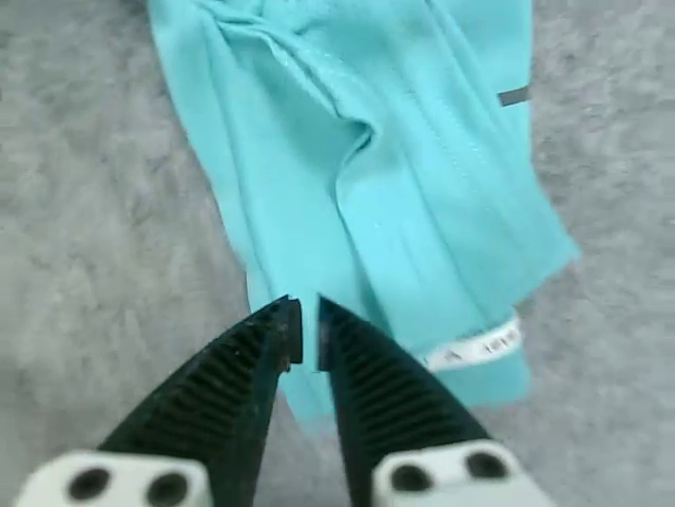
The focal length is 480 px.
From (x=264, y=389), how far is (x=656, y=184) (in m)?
0.171

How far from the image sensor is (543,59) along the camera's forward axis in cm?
16.1

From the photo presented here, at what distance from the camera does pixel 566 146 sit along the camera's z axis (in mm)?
174

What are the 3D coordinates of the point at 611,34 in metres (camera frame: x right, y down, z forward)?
(0.093, -0.071, 0.160)

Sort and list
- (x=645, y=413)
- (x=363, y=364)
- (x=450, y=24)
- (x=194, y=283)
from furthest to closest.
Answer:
(x=645, y=413) → (x=194, y=283) → (x=450, y=24) → (x=363, y=364)

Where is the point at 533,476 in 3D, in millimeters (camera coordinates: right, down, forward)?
(103, 117, 244)

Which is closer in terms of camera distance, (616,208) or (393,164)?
(393,164)

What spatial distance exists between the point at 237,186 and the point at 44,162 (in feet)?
0.204

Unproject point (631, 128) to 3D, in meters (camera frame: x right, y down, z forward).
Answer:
(0.109, -0.043, 0.174)

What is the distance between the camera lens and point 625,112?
17.1 cm

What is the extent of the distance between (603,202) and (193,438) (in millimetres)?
171

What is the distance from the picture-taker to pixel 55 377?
19.0 cm

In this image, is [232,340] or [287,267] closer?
[232,340]

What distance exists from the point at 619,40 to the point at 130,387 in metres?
0.221

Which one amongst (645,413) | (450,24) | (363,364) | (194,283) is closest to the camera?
(363,364)

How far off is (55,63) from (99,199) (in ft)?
0.142

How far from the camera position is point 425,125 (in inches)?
6.15

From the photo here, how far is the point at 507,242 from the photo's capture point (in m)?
0.173

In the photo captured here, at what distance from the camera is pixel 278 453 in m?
0.218

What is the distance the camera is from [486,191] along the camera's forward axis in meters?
0.167

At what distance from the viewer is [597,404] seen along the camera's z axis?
0.754 ft

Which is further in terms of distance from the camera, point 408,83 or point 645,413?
point 645,413

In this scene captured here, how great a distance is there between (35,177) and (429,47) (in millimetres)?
135
